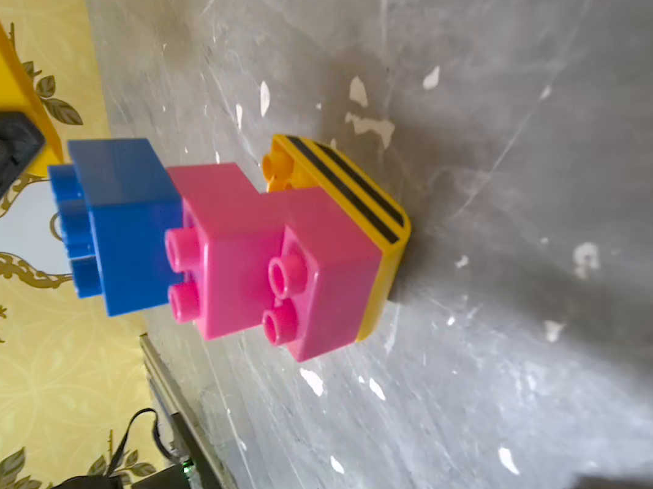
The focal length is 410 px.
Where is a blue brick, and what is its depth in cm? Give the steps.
Location: (117, 197)
Edges: (103, 140), (143, 309)
Size in pixels = sqrt((143 - 103)^2 + (309 - 140)^2) = 174 px
Actual size ≈ 4.4 cm
Distance from the camera = focal length * actual size / size in pixels = 410 * 4.4 / 174 = 10.4 cm
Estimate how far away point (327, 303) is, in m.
0.105
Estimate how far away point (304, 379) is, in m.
0.202
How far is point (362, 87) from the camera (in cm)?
12.9
